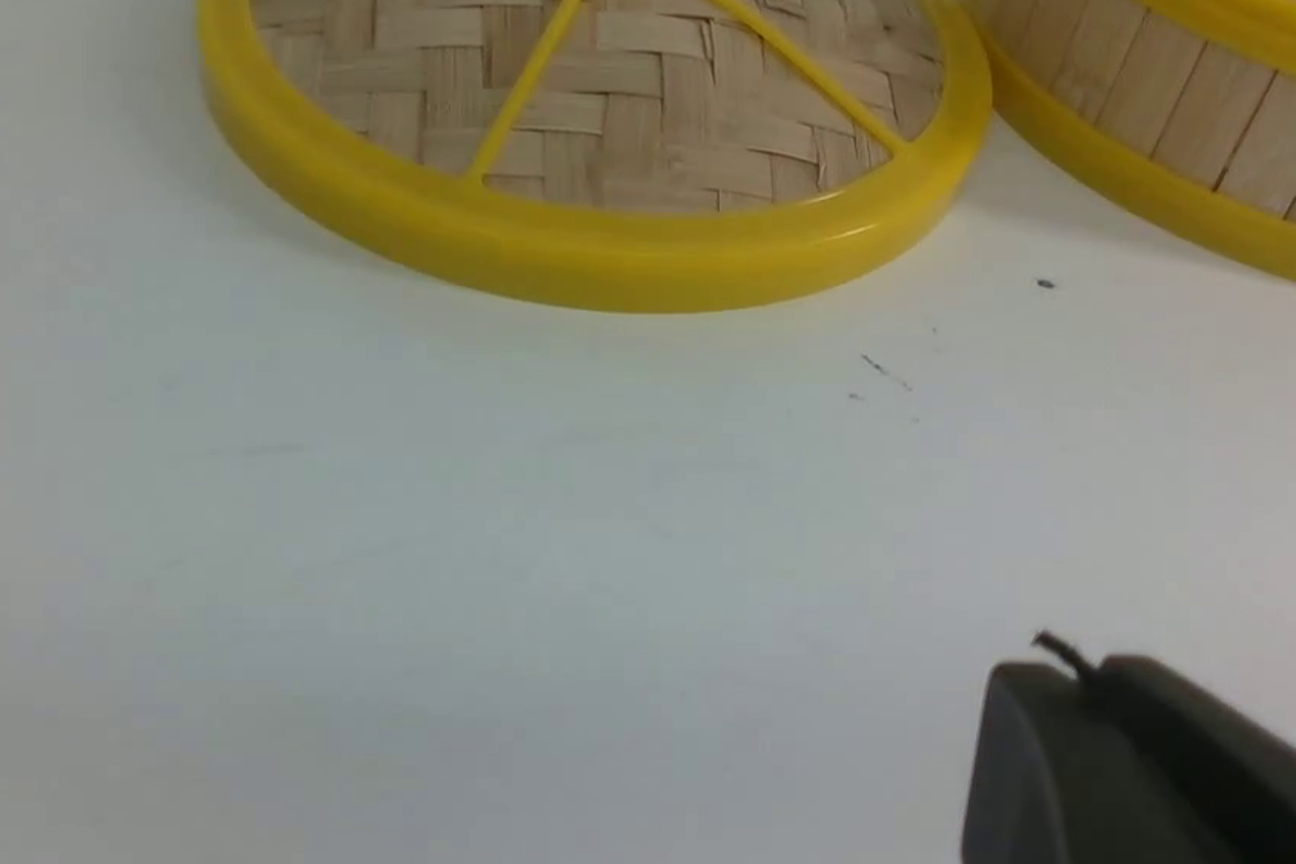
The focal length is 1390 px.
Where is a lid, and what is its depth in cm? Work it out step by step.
Location: (583, 68)
Endpoints: (200, 21), (981, 133)
Span in pixels = √((981 - 200)² + (133 - 21)²) = 789 px
Actual span ≈ 20.7 cm
Depth = focal length × actual span / span in pixels = 1390 × 20.7 / 789 = 36.5 cm
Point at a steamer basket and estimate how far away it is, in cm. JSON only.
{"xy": [1287, 129], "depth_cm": 34.8}
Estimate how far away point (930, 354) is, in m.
0.330
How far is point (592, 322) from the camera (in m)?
0.326
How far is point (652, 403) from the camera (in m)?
0.308
